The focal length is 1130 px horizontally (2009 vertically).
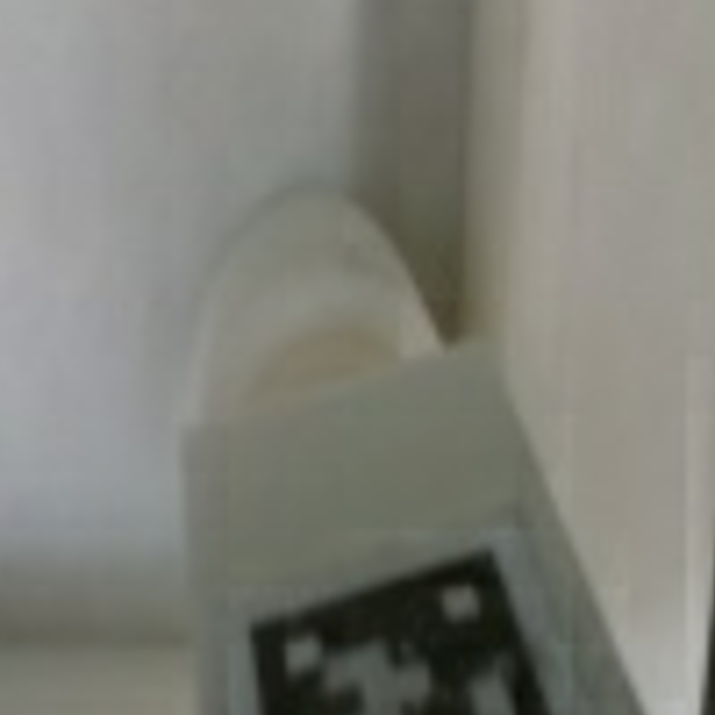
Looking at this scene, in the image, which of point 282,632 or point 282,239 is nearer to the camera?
point 282,632

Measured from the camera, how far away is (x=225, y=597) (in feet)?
0.30

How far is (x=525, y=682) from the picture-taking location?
8.2cm

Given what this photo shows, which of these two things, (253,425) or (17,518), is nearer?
(253,425)

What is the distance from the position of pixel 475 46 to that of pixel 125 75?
0.04 meters

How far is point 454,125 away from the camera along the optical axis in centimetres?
14.6

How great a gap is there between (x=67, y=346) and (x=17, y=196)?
0.47 inches

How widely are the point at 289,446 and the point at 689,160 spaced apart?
0.165ft

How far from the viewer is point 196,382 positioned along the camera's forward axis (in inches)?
5.36

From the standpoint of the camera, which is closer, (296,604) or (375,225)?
(296,604)

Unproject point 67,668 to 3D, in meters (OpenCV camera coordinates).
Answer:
(-0.037, 0.023, 0.144)

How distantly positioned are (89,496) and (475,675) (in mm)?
76

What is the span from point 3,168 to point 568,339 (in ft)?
0.23

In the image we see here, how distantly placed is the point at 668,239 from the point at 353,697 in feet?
0.19

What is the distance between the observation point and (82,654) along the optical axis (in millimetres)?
147

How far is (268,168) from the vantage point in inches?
5.63

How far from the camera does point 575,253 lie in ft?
0.41

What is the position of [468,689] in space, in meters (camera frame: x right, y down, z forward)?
(0.008, 0.014, 0.082)

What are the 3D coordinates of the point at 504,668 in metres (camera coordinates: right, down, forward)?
(0.011, 0.013, 0.083)

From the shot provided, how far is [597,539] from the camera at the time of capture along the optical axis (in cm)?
12.9

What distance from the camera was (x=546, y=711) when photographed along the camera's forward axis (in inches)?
3.13
